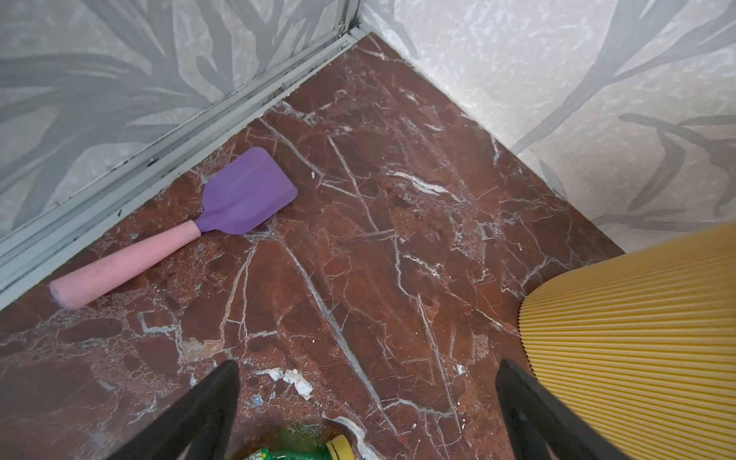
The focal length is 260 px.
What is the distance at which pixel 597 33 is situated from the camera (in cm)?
33.8

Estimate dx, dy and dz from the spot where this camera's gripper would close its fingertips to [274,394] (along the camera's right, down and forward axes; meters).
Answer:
(-0.084, 0.092, 0.143)

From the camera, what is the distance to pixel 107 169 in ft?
0.968

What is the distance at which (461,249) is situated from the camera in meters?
0.361

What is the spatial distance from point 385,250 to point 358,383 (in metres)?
0.139

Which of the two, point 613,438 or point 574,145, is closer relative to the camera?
point 613,438

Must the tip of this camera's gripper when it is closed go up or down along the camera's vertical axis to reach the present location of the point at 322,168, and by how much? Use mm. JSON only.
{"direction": "up", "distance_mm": 124}

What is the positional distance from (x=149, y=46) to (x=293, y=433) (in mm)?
376

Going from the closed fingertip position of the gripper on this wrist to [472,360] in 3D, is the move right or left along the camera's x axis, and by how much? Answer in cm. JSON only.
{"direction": "right", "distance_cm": 12.9}

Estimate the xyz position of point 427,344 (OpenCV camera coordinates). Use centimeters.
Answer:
(7.1, 12.6, 29.9)

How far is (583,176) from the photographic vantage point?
1.514ft

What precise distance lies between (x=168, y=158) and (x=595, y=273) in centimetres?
51.6

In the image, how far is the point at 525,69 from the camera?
0.406 meters

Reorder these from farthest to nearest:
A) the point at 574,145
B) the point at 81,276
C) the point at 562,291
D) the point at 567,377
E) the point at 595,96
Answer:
the point at 574,145, the point at 595,96, the point at 562,291, the point at 567,377, the point at 81,276

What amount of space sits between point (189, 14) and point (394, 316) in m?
0.376

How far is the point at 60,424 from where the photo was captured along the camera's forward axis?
19.1cm

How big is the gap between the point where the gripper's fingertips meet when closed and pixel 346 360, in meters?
0.189

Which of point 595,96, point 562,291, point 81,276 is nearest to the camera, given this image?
point 81,276

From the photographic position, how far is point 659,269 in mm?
236

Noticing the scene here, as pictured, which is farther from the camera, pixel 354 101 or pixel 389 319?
pixel 354 101

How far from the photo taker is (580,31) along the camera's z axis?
0.346 m

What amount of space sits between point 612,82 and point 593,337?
33.3cm

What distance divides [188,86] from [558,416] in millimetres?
425

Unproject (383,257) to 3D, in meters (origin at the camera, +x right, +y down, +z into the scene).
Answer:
(0.021, 0.033, 0.319)

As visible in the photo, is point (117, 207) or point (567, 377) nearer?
point (117, 207)

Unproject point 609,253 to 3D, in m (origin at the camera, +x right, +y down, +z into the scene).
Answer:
(0.436, 0.042, 0.462)

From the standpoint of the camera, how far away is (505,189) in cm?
43.0
